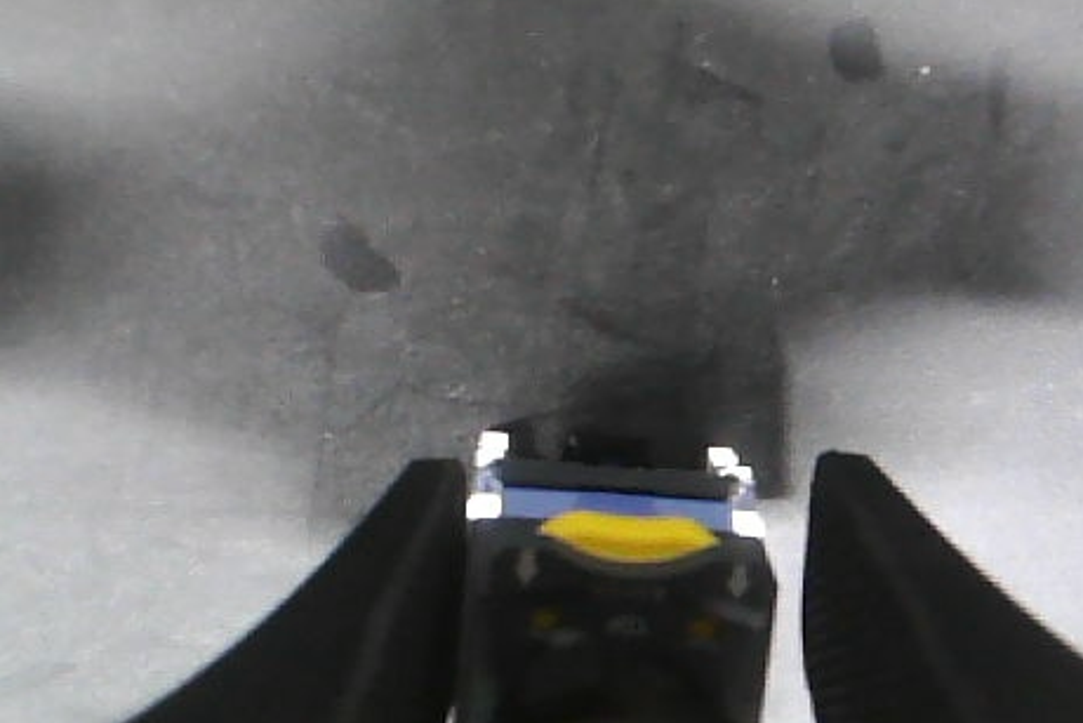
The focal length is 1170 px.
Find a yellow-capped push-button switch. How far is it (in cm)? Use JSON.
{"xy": [615, 538], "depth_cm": 10.1}
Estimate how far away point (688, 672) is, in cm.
9.9
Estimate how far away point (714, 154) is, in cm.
13.3
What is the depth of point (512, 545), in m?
0.099
